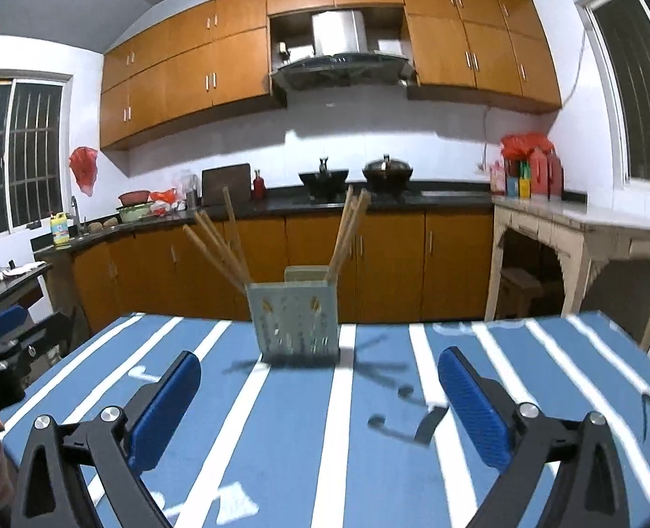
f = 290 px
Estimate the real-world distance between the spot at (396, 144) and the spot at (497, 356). Roughly 6 feet.
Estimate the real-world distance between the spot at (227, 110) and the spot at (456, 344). Roughly 7 feet.
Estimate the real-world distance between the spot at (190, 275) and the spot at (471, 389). Roughly 6 feet.
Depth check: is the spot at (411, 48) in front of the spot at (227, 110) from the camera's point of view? Yes.
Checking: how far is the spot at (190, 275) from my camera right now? Roughly 6 feet.
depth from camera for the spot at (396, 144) Roughly 6 feet.
